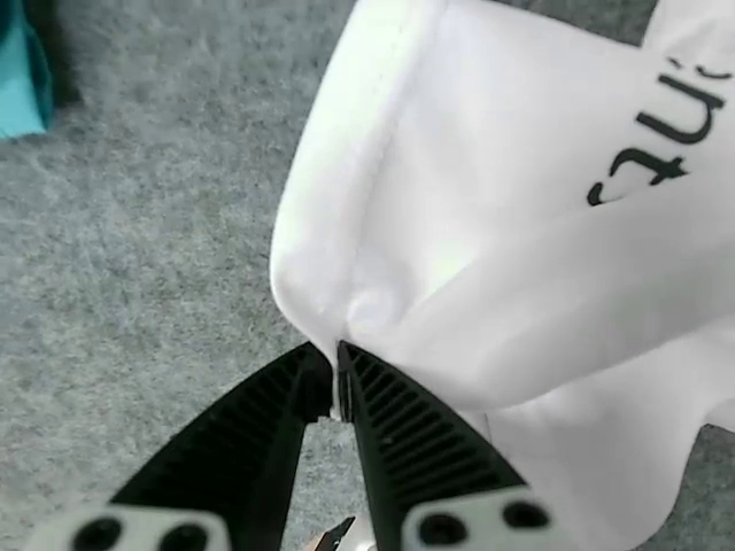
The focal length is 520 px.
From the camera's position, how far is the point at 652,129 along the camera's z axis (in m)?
0.125

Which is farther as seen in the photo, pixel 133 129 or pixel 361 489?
pixel 361 489

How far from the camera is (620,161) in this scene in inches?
5.04

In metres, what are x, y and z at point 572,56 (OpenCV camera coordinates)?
(0.051, -0.050, 0.124)

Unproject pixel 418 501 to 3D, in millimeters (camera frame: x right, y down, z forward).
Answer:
(10, 36, 80)

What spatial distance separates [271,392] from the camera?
0.355ft

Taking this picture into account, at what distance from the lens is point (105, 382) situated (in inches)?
6.85

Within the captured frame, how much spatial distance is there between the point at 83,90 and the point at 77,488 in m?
0.145

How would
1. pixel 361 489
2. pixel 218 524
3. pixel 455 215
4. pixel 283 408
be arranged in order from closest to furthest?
pixel 218 524, pixel 283 408, pixel 455 215, pixel 361 489

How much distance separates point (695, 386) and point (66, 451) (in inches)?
7.91

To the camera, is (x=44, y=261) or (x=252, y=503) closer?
(x=252, y=503)

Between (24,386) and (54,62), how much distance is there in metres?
0.107

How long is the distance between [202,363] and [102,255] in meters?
0.045

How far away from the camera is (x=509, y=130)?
12.8 centimetres

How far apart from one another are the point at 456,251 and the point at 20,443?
0.550 ft

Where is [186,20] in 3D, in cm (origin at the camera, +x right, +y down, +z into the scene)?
(-4.1, -6.1, 12.9)

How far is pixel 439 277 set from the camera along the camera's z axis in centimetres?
14.1

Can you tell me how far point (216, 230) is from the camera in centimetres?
15.2

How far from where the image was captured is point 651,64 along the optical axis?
12.3 centimetres

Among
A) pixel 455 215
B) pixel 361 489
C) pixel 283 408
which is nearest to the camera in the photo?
pixel 283 408

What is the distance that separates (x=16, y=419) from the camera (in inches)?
7.15

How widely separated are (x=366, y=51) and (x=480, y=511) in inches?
3.95

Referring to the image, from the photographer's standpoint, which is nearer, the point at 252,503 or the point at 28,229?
the point at 252,503
